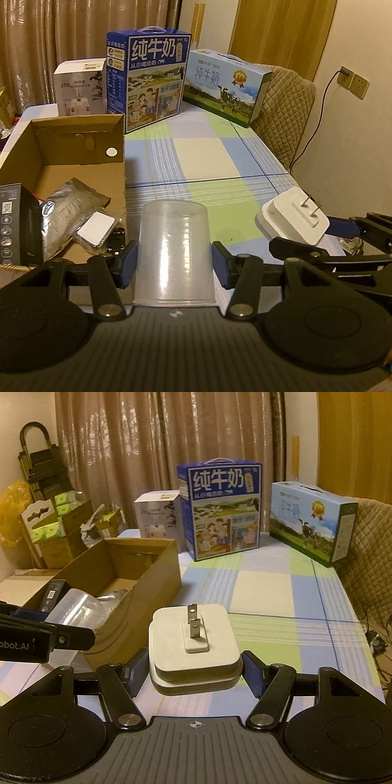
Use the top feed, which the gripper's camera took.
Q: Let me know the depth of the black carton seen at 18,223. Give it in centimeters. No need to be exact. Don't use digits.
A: Twenty-two centimetres.
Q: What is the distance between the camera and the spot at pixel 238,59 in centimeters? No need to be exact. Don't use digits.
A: Sixty-seven centimetres.
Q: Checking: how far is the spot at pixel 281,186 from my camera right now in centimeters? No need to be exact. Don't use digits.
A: Fifty-six centimetres.
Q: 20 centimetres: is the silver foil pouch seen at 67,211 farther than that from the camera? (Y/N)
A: Y.
